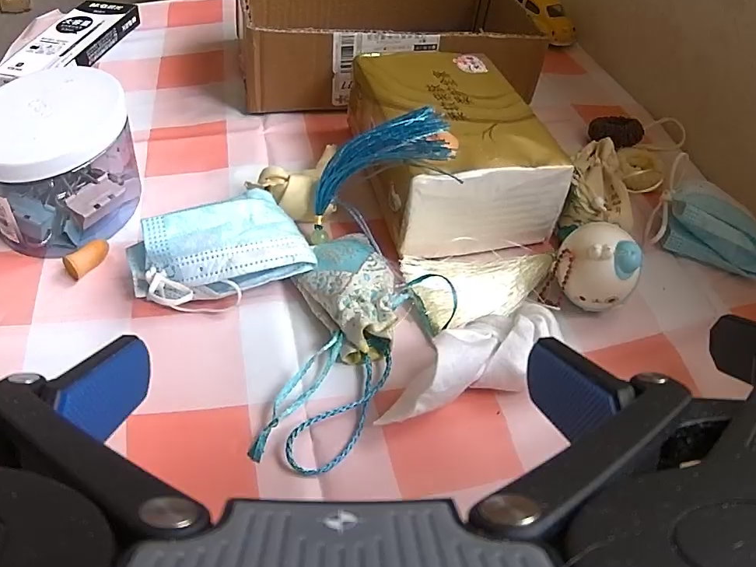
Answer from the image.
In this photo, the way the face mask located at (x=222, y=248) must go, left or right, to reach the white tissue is right.
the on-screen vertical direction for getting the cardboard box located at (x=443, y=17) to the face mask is down
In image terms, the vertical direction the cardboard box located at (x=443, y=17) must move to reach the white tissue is down.
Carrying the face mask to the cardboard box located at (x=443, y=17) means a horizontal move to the right in the frame.
